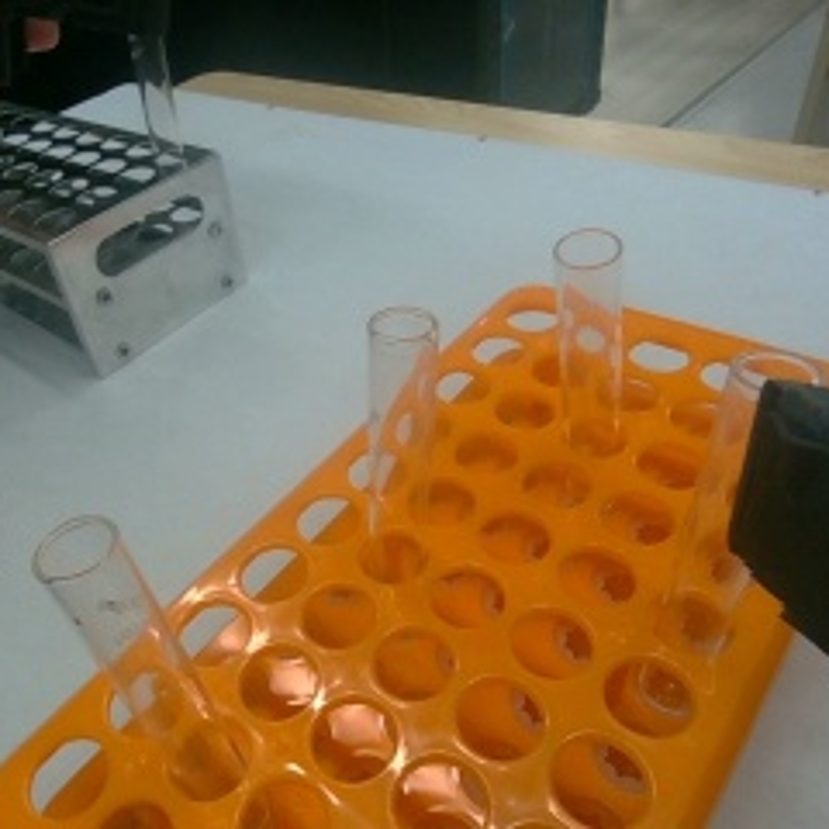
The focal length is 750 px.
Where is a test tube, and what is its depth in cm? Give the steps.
Position in the image: (84, 568)
Endpoints: (113, 676), (176, 641)
Size in the image = √((176 − 113)² + (676 − 641)²) = 72 px
Actual size ≈ 1.3 cm
Distance from the camera = focal length × actual size / size in the image = 750 × 1.3 / 72 = 13.5 cm
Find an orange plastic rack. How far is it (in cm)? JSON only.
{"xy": [426, 664], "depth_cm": 17.8}
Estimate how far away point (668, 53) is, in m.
2.475
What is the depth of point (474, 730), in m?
0.164
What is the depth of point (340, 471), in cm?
22.3
